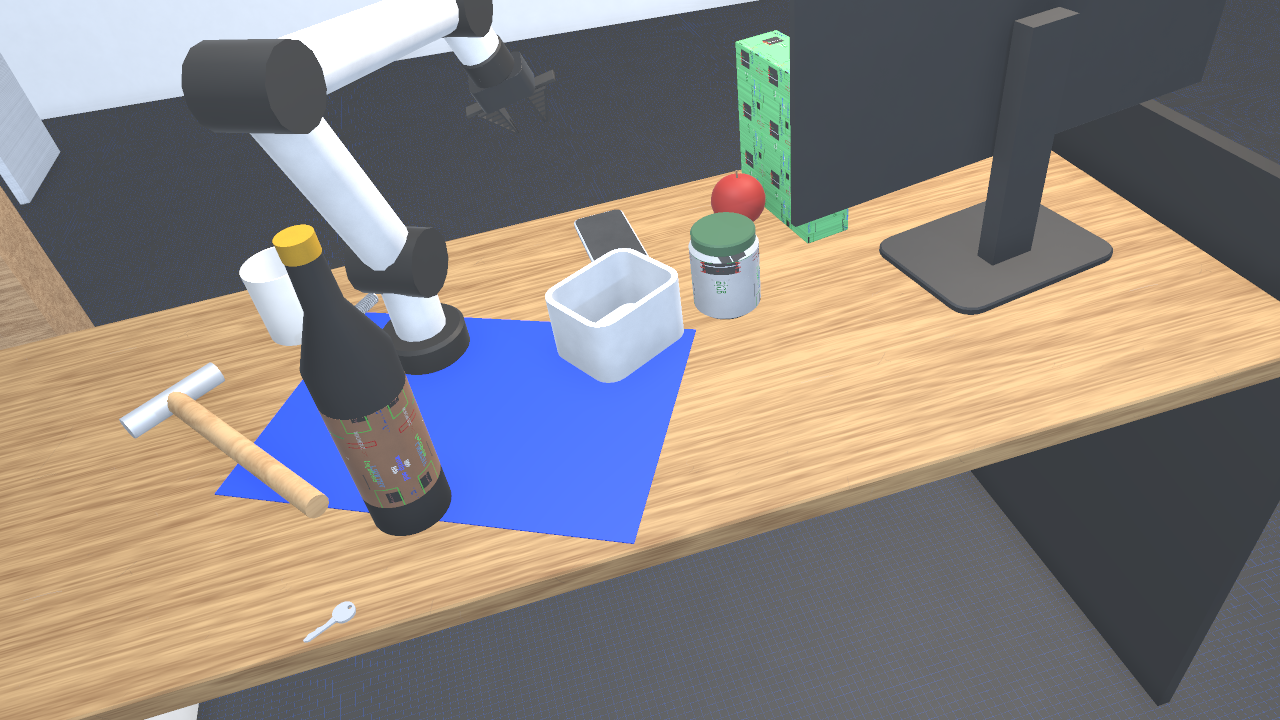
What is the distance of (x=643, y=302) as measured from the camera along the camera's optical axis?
0.89 meters

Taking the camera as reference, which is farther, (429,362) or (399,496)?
(429,362)

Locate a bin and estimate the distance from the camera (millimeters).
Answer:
(605, 300), 995 millimeters

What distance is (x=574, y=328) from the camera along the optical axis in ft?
2.95

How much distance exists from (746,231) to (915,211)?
11.83 inches

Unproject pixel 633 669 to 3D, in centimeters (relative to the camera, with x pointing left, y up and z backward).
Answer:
(1.1, -51.2, -142.3)

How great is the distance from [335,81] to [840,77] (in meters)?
0.46

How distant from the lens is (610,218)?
45.92 inches

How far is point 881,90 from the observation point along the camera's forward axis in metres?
0.81

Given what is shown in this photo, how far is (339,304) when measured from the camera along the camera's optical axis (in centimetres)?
66.1

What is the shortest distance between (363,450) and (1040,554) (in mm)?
1229

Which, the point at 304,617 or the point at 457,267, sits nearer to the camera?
the point at 304,617

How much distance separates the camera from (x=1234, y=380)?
83.2 centimetres

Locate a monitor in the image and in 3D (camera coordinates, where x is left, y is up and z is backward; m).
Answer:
[970, 105], at (-0.333, 0.257, -0.866)

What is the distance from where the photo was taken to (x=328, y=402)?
685 millimetres

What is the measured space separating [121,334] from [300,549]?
51.6 centimetres

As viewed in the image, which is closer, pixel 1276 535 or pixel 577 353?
pixel 577 353

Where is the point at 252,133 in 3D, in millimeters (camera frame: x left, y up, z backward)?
(324, 190, -719)

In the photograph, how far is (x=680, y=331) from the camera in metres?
0.96
